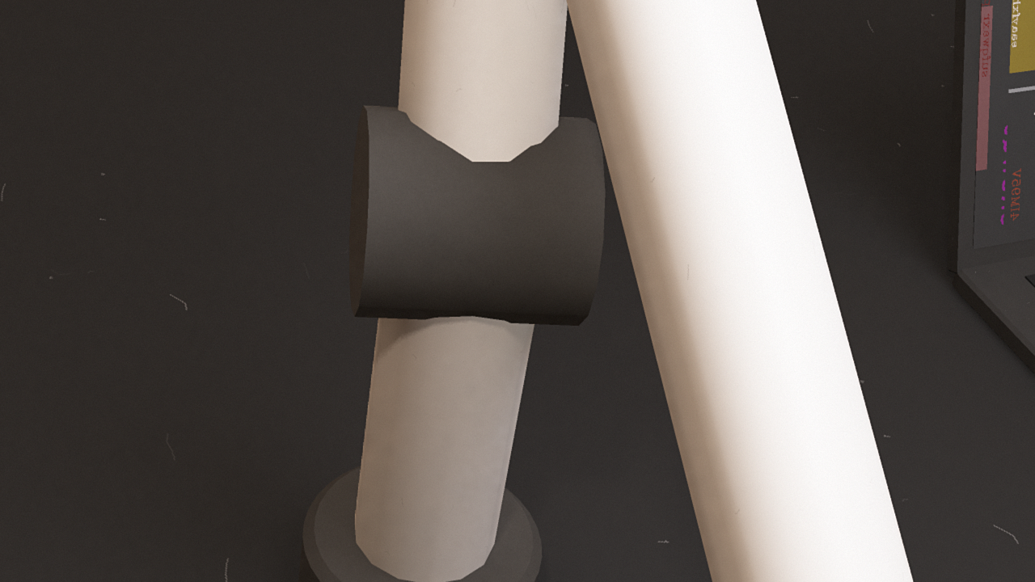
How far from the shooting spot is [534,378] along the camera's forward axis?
34.02 inches

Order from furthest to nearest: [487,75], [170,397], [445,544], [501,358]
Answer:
[170,397]
[445,544]
[501,358]
[487,75]

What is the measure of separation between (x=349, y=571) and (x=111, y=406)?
6.31 inches

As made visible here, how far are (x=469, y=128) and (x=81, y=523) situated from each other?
258 millimetres

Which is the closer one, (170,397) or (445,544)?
(445,544)

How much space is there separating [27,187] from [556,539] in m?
0.325

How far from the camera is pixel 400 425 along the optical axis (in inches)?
26.29

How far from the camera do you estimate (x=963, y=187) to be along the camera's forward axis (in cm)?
94.5

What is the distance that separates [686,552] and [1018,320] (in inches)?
9.47

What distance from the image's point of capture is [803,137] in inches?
41.65

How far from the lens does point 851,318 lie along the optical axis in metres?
0.933

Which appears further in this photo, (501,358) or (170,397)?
(170,397)

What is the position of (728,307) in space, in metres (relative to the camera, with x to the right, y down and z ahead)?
(0.057, 0.004, 0.522)

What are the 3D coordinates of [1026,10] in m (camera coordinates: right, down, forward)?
(0.247, -0.136, 0.935)

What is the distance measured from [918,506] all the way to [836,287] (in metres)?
0.153

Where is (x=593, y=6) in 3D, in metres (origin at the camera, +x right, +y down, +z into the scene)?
(0.022, -0.081, 0.549)

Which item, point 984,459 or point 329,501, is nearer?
point 329,501

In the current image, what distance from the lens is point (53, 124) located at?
96.9 centimetres

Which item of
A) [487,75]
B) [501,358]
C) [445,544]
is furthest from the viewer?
[445,544]

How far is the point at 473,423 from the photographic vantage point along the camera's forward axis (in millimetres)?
663

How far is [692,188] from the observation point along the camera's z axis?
1.734 ft

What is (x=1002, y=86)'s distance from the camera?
940 mm

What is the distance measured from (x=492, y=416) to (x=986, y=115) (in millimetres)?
384
